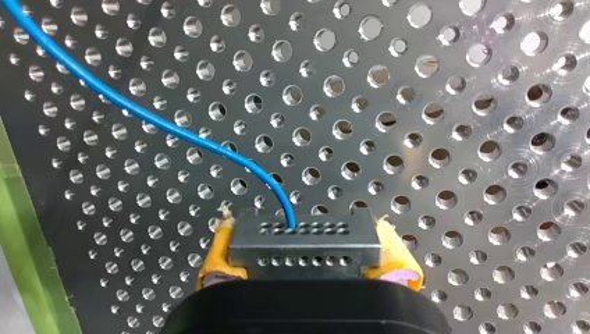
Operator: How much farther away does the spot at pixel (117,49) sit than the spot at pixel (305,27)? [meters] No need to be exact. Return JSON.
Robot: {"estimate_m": 0.03}
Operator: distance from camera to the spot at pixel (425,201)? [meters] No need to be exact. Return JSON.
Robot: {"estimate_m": 0.19}
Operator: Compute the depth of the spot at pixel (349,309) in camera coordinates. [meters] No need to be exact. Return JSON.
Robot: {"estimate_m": 0.08}
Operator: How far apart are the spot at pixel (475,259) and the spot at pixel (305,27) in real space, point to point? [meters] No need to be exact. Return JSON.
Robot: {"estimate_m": 0.13}
